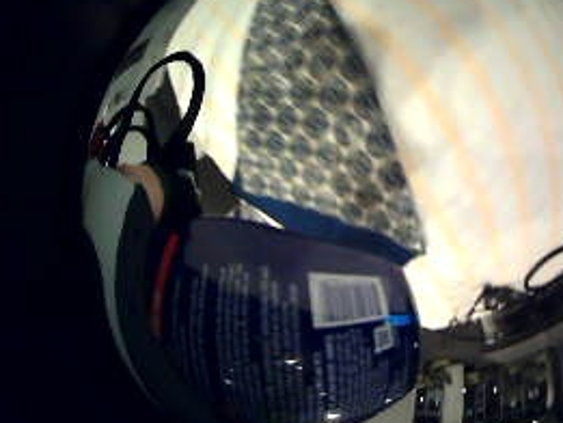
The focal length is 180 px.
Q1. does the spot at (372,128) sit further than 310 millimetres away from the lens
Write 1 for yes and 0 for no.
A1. 0

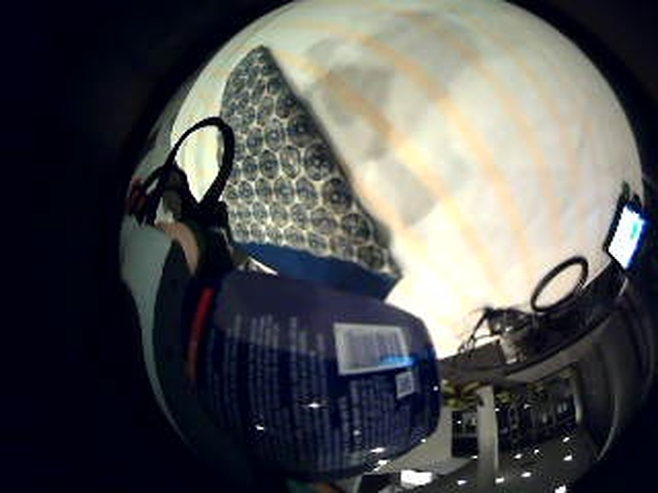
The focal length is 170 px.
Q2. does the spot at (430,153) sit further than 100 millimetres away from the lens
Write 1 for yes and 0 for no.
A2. 1

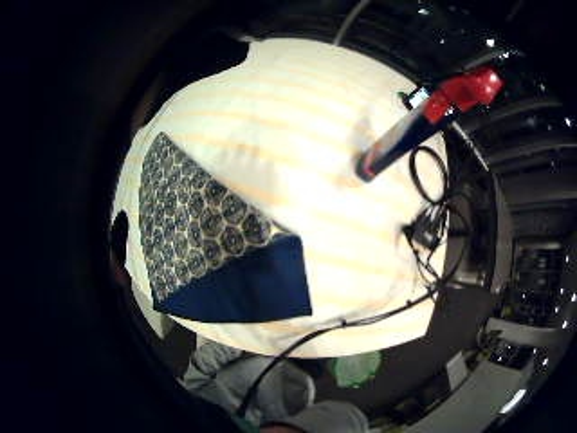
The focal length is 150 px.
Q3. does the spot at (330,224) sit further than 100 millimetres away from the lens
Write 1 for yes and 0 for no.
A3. 1

